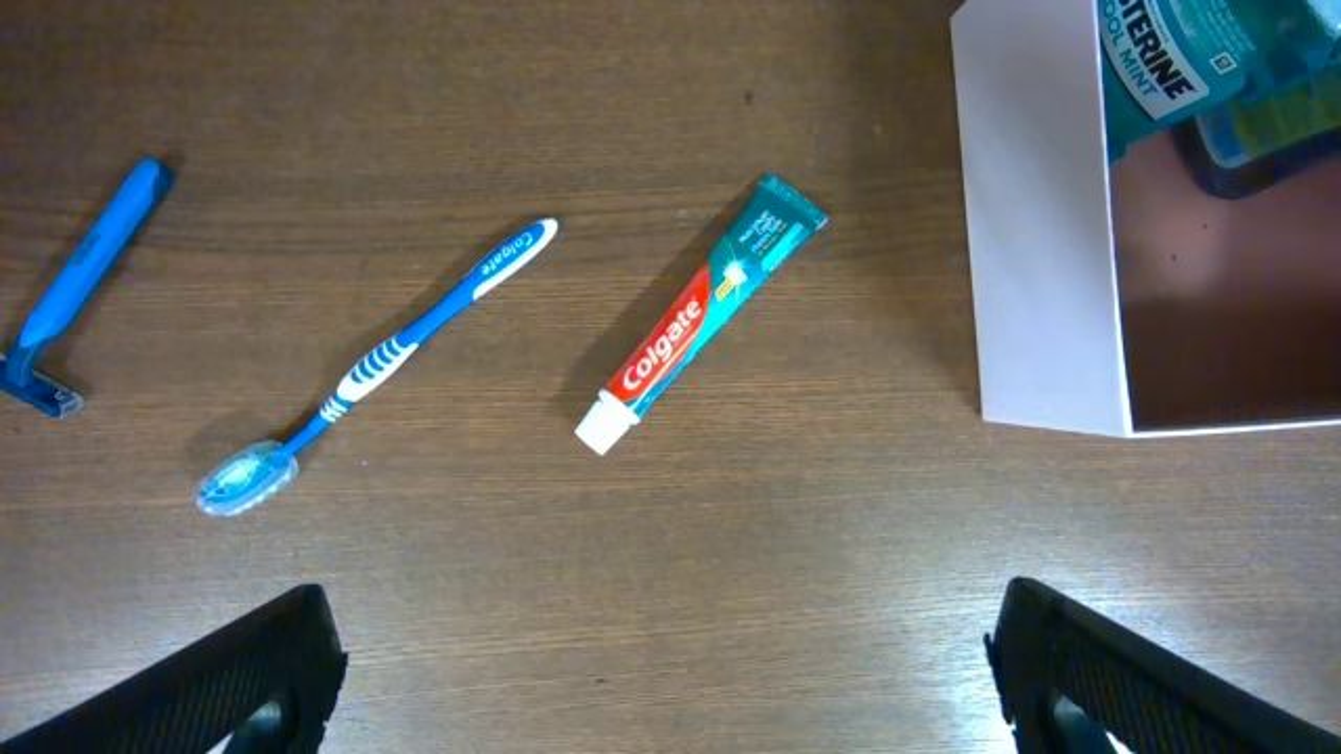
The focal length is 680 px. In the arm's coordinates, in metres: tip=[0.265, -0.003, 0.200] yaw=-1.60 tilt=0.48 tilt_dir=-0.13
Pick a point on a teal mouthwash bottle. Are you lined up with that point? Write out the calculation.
Teal mouthwash bottle: at (1199, 53)
Spot straight below the gripper: (643, 465)
Gap right in the picture ≈ 0.173 m
Gap up in the picture ≈ 0.142 m
Picture right, in the arm's axes = (cos(yaw), sin(yaw)) = (cos(-1.60), sin(-1.60)) = (-0.029, -1.000)
Picture up, in the arm's axes = (-sin(yaw), cos(yaw)) = (1.000, -0.029)
Move = gap right × picture right + gap up × picture up = 0.173 × (-0.029, -1.000) + 0.142 × (1.000, -0.029) = (0.137, -0.177) m
New position = tip + move = (0.265, -0.003) + (0.137, -0.177) = (0.402, -0.180) m
Distance to move = √(0.137² + (-0.177)²) = 0.224 m
Lined up (within 0.02 m)? 0.224 ≥ 0.02, so no
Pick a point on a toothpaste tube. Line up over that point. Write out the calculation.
Toothpaste tube: at (780, 220)
Spot straight below the gripper: (643, 465)
Gap right in the picture ≈ 0.059 m
Gap up in the picture ≈ 0.109 m
Picture right, in the arm's axes = (cos(yaw), sin(yaw)) = (cos(-1.60), sin(-1.60)) = (-0.029, -1.000)
Picture up, in the arm's axes = (-sin(yaw), cos(yaw)) = (1.000, -0.029)
Move = gap right × picture right + gap up × picture up = 0.059 × (-0.029, -1.000) + 0.109 × (1.000, -0.029) = (0.107, -0.062) m
New position = tip + move = (0.265, -0.003) + (0.107, -0.062) = (0.372, -0.065) m
Distance to move = √(0.107² + (-0.062)²) = 0.124 m
Lined up before moving (within 0.02 m)? 0.124 ≥ 0.02, so no
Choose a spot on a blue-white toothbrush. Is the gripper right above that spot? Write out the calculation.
Blue-white toothbrush: at (254, 474)
Spot straight below the gripper: (643, 465)
Gap right in the picture ≈ -0.162 m
Gap up in the picture ≈ -0.003 m
Picture right, in the arm's axes = (cos(yaw), sin(yaw)) = (cos(-1.60), sin(-1.60)) = (-0.029, -1.000)
Picture up, in the arm's axes = (-sin(yaw), cos(yaw)) = (1.000, -0.029)
Move = gap right × picture right + gap up × picture up = -0.162 × (-0.029, -1.000) + (-0.003) × (1.000, -0.029) = (0.002, 0.162) m
New position = tip + move = (0.265, -0.003) + (0.002, 0.162) = (0.267, 0.159) m
Distance to move = √(0.002² + 0.162²) = 0.162 m
Lined up (within 0.02 m)? 0.162 ≥ 0.02, so no
